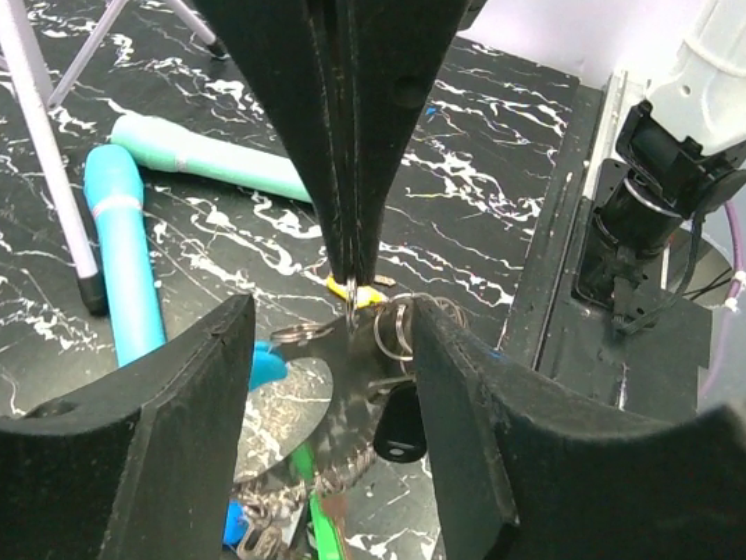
How far laterally do the gripper fingers have to travel to be aligned with the blue marker at pixel <113, 182>? Give it in centimetres. Number only. Use signs: + is right.
-17.7
How much more must the gripper move forward for its fingers to be level with the blue marker at pixel <113, 182>? Give it in centimetres. Number only.
22.9
